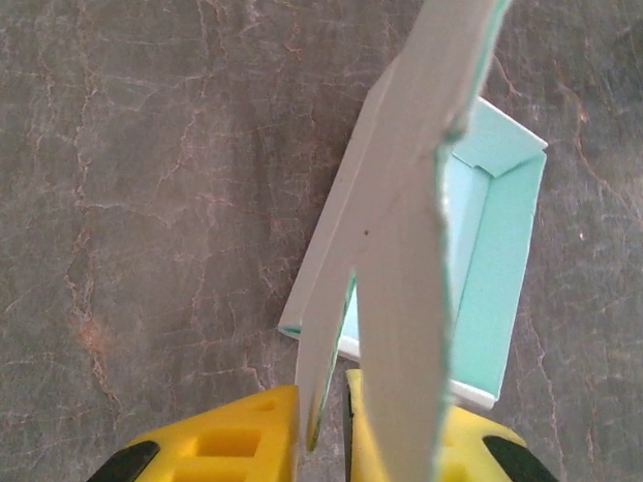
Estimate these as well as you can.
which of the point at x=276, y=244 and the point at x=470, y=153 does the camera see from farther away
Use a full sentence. Between the point at x=276, y=244 and the point at x=470, y=153, the more distant from the lens is the point at x=470, y=153.
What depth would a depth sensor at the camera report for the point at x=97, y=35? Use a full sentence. The distance between the lens and the point at x=97, y=35 is 213 mm.
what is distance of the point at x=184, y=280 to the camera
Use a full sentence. The point at x=184, y=280 lies at roughly 199 mm from the camera.
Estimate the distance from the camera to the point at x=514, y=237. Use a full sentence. From the lens, the point at x=514, y=237 is about 230 mm away.
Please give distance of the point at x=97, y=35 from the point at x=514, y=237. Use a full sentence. The real-world distance between the point at x=97, y=35 and the point at x=514, y=237 is approximately 252 mm.
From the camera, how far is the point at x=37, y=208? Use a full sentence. Relative to the camera, the point at x=37, y=208 sits at a depth of 186 mm.
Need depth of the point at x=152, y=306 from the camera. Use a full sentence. The z-distance from the camera to the point at x=152, y=306 is 192 mm.
